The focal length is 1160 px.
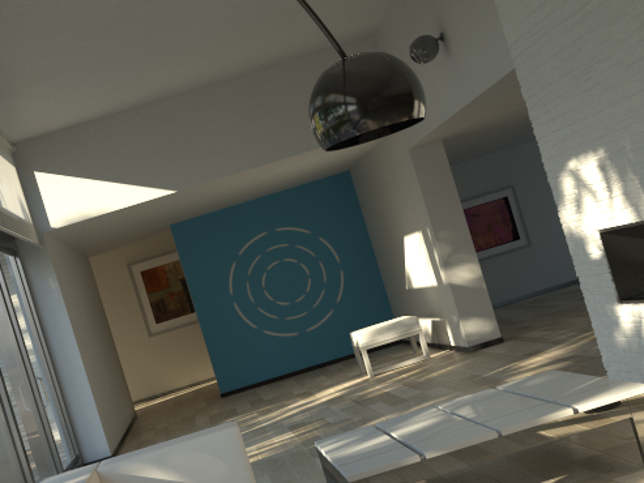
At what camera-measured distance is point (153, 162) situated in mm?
10591

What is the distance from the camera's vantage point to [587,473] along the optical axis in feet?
15.7

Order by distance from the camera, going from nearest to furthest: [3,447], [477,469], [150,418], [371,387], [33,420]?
[477,469]
[3,447]
[33,420]
[371,387]
[150,418]

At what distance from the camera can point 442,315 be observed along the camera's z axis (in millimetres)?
11512

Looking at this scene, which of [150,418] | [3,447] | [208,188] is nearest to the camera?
[3,447]

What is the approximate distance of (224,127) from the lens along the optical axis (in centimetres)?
1068

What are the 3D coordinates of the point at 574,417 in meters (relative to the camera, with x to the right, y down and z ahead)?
(0.97, 0.68, 4.58)

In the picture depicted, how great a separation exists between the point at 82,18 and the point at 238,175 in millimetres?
3800

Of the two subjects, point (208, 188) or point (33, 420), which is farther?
point (208, 188)

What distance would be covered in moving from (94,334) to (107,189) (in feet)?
8.36

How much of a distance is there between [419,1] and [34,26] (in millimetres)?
3224

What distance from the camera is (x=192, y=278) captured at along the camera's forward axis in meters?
14.0

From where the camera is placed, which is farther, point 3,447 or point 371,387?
point 371,387

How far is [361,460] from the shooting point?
4.75m

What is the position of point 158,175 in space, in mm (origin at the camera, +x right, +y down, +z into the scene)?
(-1495, -606, 10589)

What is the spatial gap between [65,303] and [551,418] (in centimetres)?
679

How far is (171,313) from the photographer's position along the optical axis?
1772 centimetres

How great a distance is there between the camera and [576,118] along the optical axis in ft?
20.3

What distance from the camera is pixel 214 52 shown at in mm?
9456

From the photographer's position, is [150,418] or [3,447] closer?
[3,447]

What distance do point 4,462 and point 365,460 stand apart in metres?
2.35

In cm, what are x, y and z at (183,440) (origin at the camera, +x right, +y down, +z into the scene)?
(-50, 72, 413)

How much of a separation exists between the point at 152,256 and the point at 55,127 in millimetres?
7521
